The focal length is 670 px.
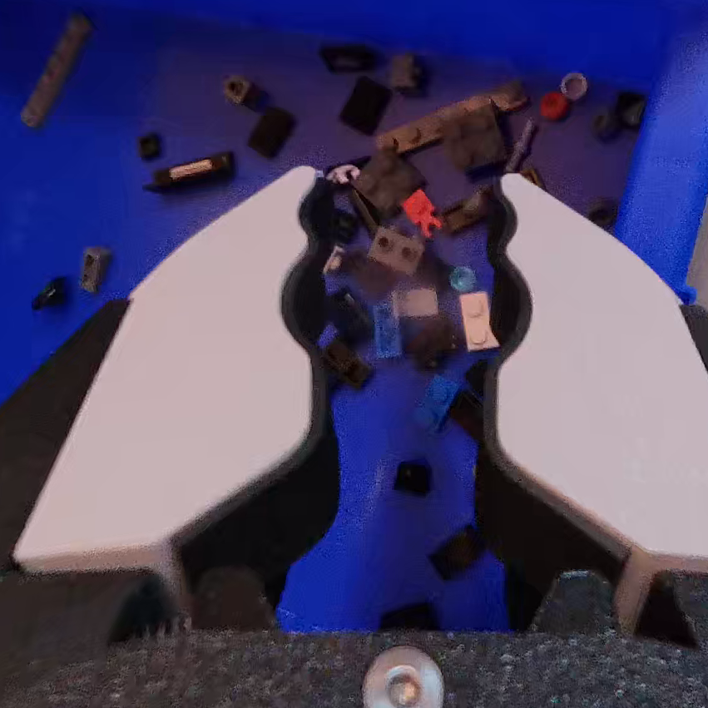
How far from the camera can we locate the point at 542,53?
0.17 m

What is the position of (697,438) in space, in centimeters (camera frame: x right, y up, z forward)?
(3.8, -0.8, 7.3)

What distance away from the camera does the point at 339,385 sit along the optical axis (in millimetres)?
221

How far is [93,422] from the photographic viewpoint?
8.0 cm

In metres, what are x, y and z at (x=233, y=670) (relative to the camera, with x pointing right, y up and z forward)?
(-0.008, -0.022, 0.056)

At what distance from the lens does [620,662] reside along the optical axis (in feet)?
0.18

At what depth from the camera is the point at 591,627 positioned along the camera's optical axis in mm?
60

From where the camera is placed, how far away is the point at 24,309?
277 millimetres

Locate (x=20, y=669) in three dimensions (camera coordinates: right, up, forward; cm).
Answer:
(-2.6, -2.4, 6.2)

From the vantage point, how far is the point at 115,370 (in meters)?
0.09

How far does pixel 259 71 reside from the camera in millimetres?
222

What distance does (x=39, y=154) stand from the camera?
0.27 metres
